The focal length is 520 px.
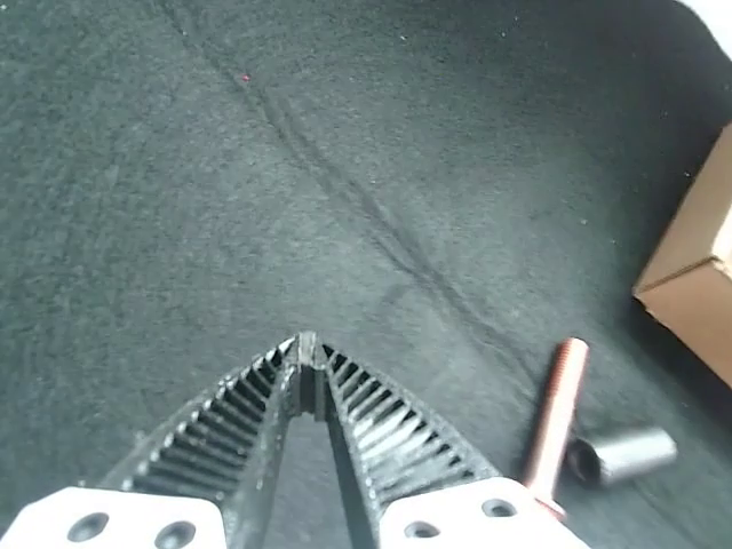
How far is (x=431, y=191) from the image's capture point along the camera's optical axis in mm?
197

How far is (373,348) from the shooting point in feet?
0.538

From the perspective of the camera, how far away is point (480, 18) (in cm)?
25.0

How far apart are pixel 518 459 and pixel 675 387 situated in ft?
0.259

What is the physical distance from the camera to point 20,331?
0.440ft

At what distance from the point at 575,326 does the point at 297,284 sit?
0.106m

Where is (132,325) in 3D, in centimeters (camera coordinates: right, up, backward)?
(-6.5, -1.4, -14.4)

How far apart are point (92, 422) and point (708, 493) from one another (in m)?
0.203

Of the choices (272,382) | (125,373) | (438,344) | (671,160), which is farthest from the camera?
(671,160)

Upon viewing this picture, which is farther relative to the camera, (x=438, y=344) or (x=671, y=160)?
(x=671, y=160)

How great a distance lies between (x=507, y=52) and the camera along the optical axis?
0.246 metres

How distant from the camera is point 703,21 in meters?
0.324

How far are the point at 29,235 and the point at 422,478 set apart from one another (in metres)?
0.128

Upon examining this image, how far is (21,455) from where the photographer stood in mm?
124

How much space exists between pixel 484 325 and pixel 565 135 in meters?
0.110

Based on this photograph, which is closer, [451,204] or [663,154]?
[451,204]

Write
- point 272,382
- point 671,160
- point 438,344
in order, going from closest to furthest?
point 272,382 < point 438,344 < point 671,160

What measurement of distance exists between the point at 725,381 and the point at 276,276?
18.3cm

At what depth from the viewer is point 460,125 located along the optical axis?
21.7cm

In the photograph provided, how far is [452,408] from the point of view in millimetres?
164

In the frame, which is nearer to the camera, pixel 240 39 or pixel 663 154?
pixel 240 39

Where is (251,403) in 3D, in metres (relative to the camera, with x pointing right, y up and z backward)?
(-0.023, -0.026, -0.103)

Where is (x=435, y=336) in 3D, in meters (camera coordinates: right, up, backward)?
(0.023, -0.021, -0.173)
